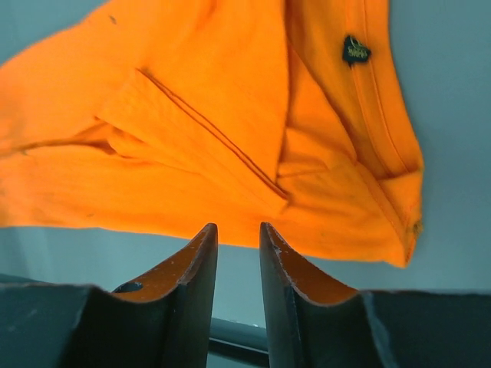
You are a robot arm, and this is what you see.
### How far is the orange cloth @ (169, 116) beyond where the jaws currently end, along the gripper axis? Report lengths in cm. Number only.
12.0

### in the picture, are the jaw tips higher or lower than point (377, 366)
higher

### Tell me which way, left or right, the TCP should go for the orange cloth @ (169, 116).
left

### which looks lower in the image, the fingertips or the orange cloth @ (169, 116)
the fingertips

